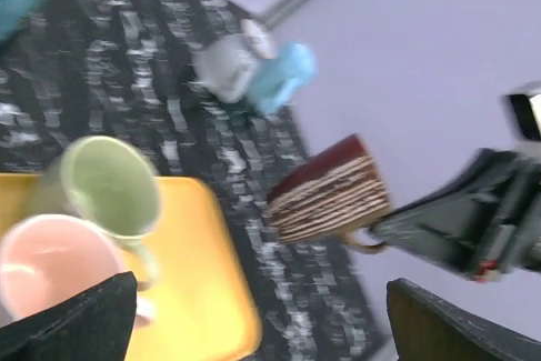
Question: Relative to the gripper, how far over to the left or right is the handle at column 368, row 249?
Answer: 8.4 cm right

Question: Determine the axial distance between the fingertips and the mug at column 336, row 193.
Answer: About 14.2 cm

Question: I'm aiming for the yellow tray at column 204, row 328: left or right from here?
Answer: Left

